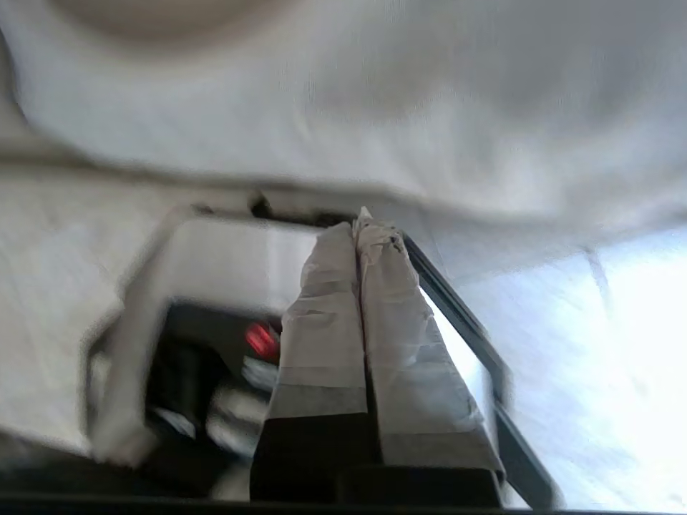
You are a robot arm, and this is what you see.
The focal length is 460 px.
(1) Kindly provide the distance between point (541, 125) and point (74, 257).
Options: 199.4 cm | 109.1 cm
Solution: 109.1 cm
(2) Which one's further back, point (541, 125) or point (23, 245)?
Options: point (23, 245) | point (541, 125)
Solution: point (23, 245)
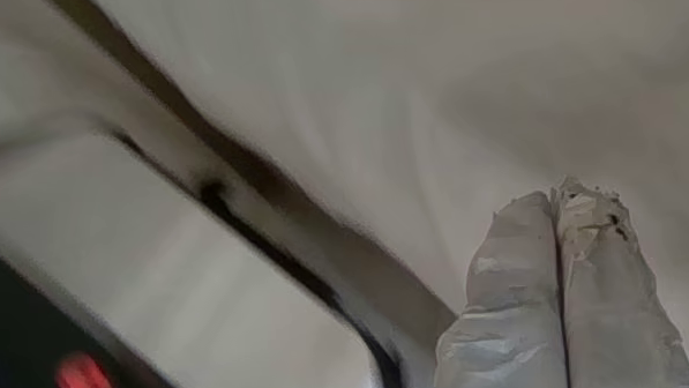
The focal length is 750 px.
(3) Kindly provide the distance between point (373, 141) and point (150, 381).
Options: 27.2 cm | 8.2 cm | 4.5 cm | 14.9 cm
Solution: 27.2 cm
(4) Which one's further back, point (316, 27) or point (150, 381)?
Options: point (150, 381) | point (316, 27)
Solution: point (150, 381)
